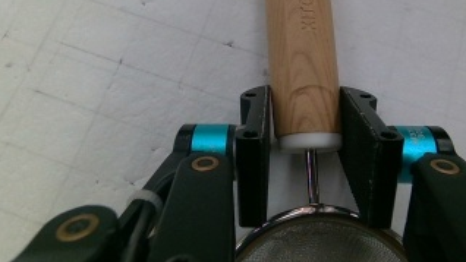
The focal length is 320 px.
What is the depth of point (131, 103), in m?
0.113
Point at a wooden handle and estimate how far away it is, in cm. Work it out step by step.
Position in the image: (301, 32)
Edges: (268, 30), (331, 25)
Apparent span = √((331 - 268)² + (30 - 25)²) = 63 px
Physical span ≈ 1.9 cm
Distance = focal length · physical span / apparent span = 320 · 1.9 / 63 = 9.7 cm
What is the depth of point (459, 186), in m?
0.060
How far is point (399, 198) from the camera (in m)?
0.097
